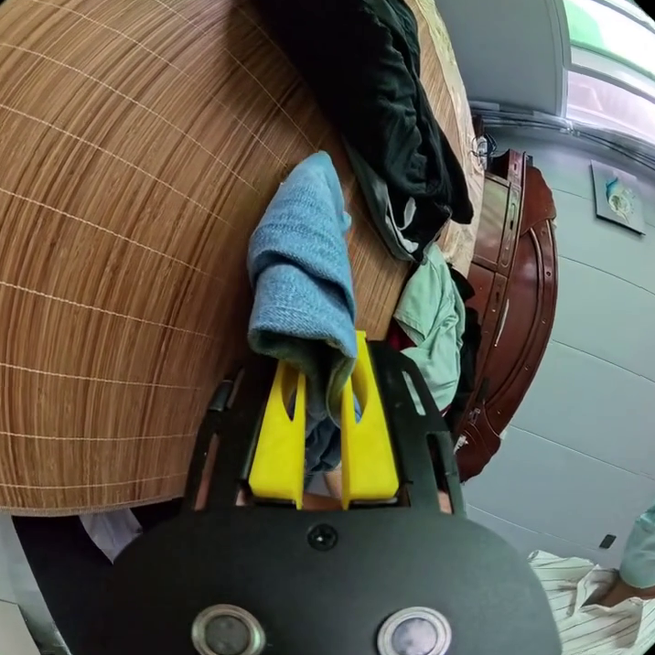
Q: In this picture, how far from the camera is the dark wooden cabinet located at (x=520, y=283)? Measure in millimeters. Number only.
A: 1568
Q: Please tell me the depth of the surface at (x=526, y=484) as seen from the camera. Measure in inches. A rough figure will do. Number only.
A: 57
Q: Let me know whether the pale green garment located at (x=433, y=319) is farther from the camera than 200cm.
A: no
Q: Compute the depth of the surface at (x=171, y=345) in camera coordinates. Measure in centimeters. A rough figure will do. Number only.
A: 30
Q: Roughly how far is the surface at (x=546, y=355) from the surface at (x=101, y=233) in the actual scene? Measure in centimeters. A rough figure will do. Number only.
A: 228
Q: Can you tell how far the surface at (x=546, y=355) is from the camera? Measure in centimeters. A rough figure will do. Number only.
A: 149
